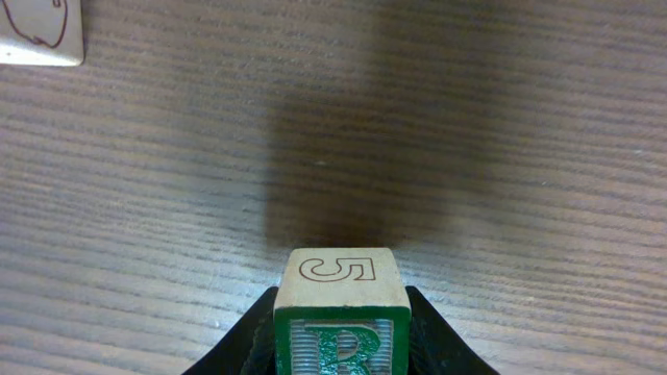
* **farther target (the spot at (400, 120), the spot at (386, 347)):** the spot at (400, 120)
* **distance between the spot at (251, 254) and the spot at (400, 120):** 67 mm
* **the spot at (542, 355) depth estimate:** 120 mm
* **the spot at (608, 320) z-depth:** 117 mm
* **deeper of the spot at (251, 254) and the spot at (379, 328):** the spot at (251, 254)
